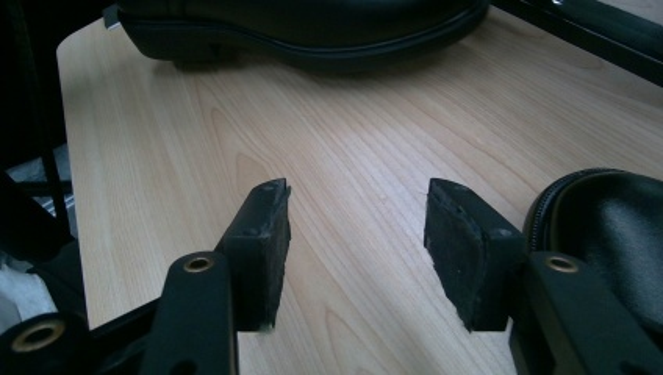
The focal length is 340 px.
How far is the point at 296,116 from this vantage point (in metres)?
0.249

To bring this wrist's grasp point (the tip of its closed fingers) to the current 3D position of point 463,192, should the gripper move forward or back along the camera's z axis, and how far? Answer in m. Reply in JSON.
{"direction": "back", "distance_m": 0.019}

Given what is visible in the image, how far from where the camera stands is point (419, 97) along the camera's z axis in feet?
0.758

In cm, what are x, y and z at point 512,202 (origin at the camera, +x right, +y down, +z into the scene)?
(9.7, 0.7, 18.0)

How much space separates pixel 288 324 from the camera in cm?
17.4

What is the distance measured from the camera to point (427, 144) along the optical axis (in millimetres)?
210

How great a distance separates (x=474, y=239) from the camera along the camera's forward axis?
7.7 centimetres

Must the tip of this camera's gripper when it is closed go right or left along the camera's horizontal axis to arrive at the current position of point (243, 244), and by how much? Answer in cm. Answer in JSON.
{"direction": "left", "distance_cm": 2.7}

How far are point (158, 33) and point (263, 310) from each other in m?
0.275

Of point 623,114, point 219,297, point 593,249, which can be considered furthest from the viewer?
point 623,114

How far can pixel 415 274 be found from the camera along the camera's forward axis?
17.2 centimetres

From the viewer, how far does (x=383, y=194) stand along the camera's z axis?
7.85 inches

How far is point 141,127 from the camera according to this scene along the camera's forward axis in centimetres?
28.4

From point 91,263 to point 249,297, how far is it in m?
0.208

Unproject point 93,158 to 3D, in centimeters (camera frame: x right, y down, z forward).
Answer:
(-19.6, -2.5, 27.9)

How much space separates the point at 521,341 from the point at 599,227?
0.082m

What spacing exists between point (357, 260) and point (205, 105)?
185 millimetres

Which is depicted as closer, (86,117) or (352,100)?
(352,100)

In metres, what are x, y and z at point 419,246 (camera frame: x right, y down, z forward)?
(0.048, 0.031, 0.179)

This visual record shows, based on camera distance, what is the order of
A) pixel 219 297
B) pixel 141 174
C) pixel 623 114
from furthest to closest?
1. pixel 141 174
2. pixel 623 114
3. pixel 219 297

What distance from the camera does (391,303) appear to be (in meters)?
0.168

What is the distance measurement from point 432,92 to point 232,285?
201 millimetres

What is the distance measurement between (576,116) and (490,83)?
0.176 ft

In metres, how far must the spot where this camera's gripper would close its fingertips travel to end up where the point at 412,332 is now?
0.081

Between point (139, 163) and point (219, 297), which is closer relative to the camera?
point (219, 297)

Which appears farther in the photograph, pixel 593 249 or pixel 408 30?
pixel 408 30

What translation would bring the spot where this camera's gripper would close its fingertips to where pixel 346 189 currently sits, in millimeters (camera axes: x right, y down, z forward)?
(1, -7, 95)
